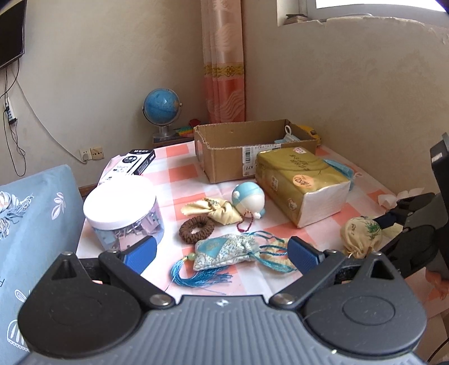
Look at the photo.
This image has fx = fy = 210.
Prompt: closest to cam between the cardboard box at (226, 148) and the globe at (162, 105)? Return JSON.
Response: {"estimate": "cardboard box"}

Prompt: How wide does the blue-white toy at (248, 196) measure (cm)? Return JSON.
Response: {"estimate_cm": 4.5}

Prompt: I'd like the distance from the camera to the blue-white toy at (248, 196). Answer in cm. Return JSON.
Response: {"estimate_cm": 27.9}

